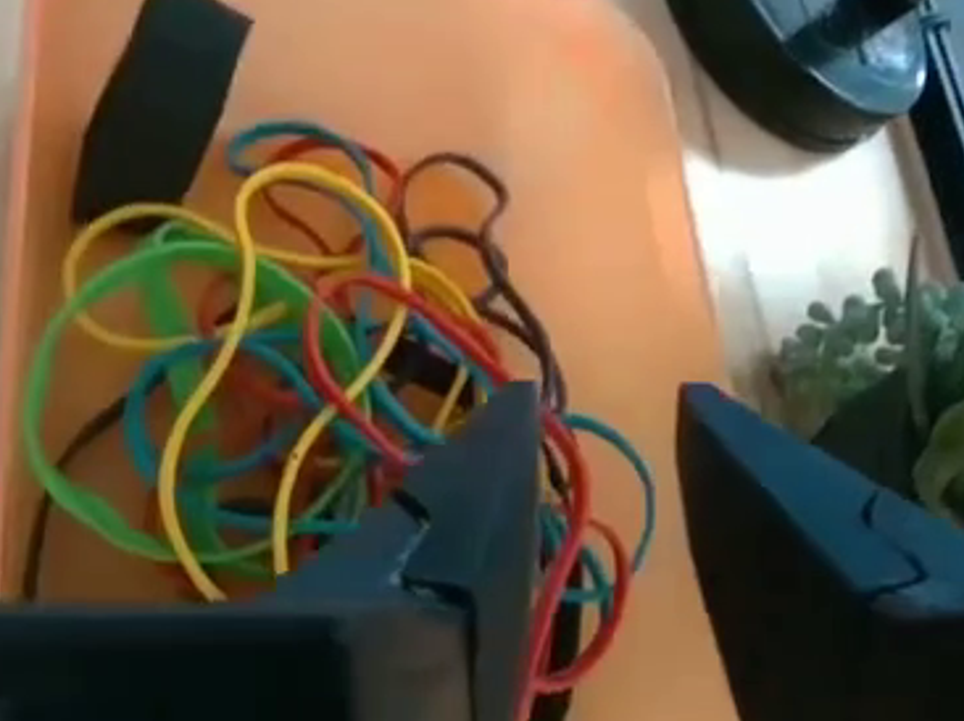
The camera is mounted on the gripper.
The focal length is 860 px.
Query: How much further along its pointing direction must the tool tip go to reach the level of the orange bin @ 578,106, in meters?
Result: 0.117 meters.
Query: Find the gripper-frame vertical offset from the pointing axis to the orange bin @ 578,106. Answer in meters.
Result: Up by 0.022 meters.
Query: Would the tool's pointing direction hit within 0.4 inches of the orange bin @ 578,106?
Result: No.
